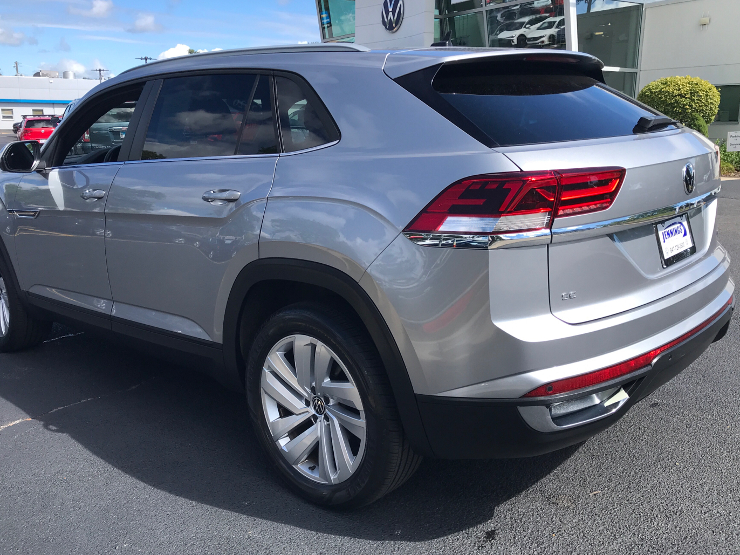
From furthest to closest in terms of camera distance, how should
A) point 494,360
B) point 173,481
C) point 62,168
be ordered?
point 62,168, point 173,481, point 494,360

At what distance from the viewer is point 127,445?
343cm

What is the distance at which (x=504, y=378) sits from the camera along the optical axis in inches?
88.0

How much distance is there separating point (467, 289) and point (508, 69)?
3.44ft

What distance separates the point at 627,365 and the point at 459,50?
4.53 feet

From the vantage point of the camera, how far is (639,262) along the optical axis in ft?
8.14

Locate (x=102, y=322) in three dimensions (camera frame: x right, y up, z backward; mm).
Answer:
(-1498, -254, -3743)

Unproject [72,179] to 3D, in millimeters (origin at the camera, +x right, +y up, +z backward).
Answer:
(-1721, 567, -3840)

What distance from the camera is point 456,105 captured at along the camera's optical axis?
2453 millimetres

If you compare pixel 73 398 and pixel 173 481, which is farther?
pixel 73 398

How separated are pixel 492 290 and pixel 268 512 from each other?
1.41 m

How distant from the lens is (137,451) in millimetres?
3358

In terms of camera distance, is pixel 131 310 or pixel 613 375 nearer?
pixel 613 375

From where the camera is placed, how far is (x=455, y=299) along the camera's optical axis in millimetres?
2230

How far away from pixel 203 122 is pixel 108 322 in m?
1.27

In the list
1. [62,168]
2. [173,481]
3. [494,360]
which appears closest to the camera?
[494,360]

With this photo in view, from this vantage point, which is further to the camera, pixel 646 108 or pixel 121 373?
pixel 121 373

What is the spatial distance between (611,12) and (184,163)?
781 inches

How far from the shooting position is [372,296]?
7.91ft

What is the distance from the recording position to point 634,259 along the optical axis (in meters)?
2.46

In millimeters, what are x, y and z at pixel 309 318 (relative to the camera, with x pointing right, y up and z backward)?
(-239, -161, -2648)

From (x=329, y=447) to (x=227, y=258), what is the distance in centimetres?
93

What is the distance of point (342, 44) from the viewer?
9.67 ft
